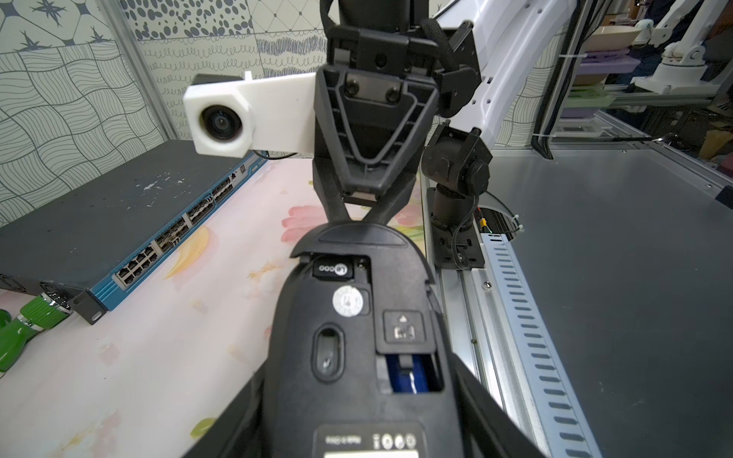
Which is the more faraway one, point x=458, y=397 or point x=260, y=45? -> Of point x=458, y=397 and point x=260, y=45, the camera is farther from point x=260, y=45.
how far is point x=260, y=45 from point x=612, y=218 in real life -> distance from point x=612, y=218 to point x=260, y=45 is roughly 788 mm
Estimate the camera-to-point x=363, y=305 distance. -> The depth of point x=363, y=305 is 79 mm.
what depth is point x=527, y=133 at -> From the lens, point x=527, y=133 is about 633 mm away.
